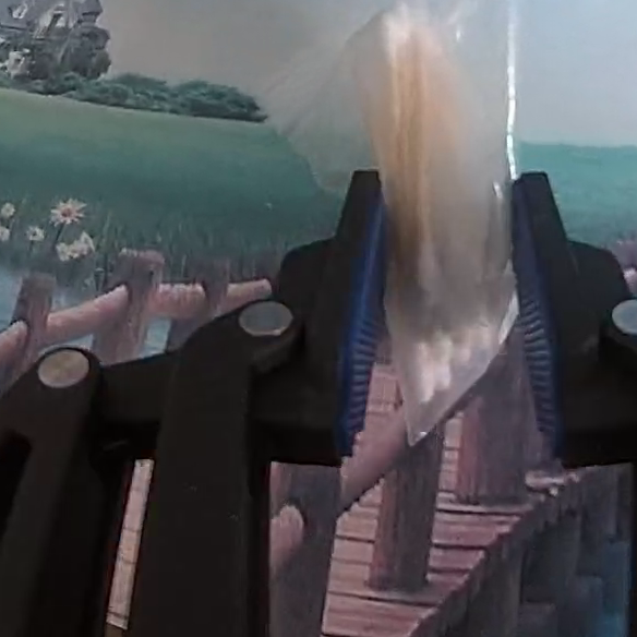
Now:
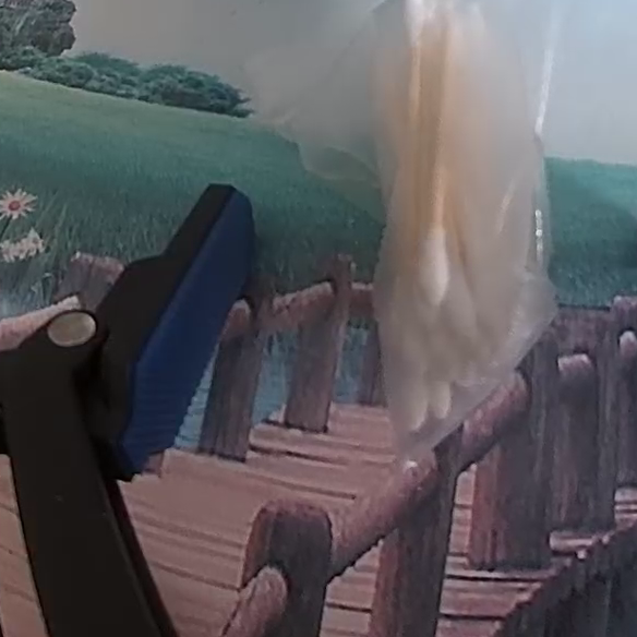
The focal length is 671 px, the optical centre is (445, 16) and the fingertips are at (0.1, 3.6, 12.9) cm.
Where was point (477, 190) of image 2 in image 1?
[452, 187]
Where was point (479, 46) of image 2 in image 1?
[447, 60]
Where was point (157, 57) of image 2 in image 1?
[183, 74]
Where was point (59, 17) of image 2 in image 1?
[95, 45]
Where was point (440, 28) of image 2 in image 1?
[413, 48]
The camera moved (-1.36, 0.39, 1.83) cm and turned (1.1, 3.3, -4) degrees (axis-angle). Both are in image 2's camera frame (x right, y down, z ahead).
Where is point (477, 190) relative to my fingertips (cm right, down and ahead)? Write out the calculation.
Same point in image 1: (452, 187)
Lens distortion: small
With the camera's turn undone = (452, 187) rotated by (-1.1, -3.3, 4) degrees = (401, 200)
Disparity in x = 401 - 477 = -76 px
Pixels from centre = 401 - 445 = -44 px
Depth = (focal length · move right - pixels from centre · move ahead) / disparity = (671 · (-1.36) - (-44) · 1.83) / (-76) = (-912.56 - (-80.52)) / (-76) = -832.04 / (-76) = 10.9 cm
Right of the camera = (x - centre x) · depth / focal length = (477 - 445) · 10.9 / 671 = 0.5 cm
Down from the camera = (y - centre y) · depth / focal length = (190 - 16) · 10.9 / 671 = 2.8 cm
From the fingertips = (right, down, depth) - fingertips = (0.5, 2.8, 10.9) - (0.1, 3.6, 12.9) = (0.4, -0.8, -2.0) cm
Between the fingers? maybe
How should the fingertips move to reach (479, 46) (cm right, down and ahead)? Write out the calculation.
Same point in image 1: (447, 60)
Lens distortion: small
With the camera's turn undone = (447, 60) rotated by (-1.1, -3.3, 4) degrees = (405, 72)
Disparity in x = 405 - 479 = -74 px
Pixels from centre = 405 - 445 = -40 px
Depth = (focal length · move right - pixels from centre · move ahead) / disparity = (671 · (-1.36) - (-40) · 1.83) / (-74) = (-912.56 - (-73.2)) / (-74) = -839.36 / (-74) = 11.3 cm
Right of the camera = (x - centre x) · depth / focal length = (479 - 445) · 11.3 / 671 = 0.6 cm
Down from the camera = (y - centre y) · depth / focal length = (46 - 16) · 11.3 / 671 = 0.5 cm
From the fingertips = (right, down, depth) - fingertips = (0.6, 0.5, 11.3) - (0.1, 3.6, 12.9) = (0.5, -3.1, -1.6) cm
Between the fingers? no
